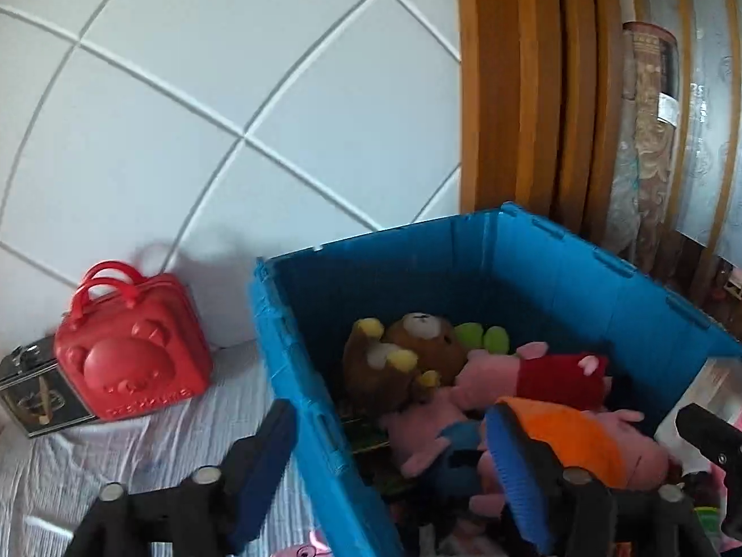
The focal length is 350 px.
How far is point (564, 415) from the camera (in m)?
0.243
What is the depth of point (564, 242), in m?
0.421
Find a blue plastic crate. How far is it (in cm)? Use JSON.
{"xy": [507, 266], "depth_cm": 53.3}
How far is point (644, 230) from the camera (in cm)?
88.7
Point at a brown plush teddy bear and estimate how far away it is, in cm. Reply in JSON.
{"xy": [381, 374], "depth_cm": 37.7}
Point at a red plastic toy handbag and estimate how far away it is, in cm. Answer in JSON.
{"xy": [132, 348], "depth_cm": 47.0}
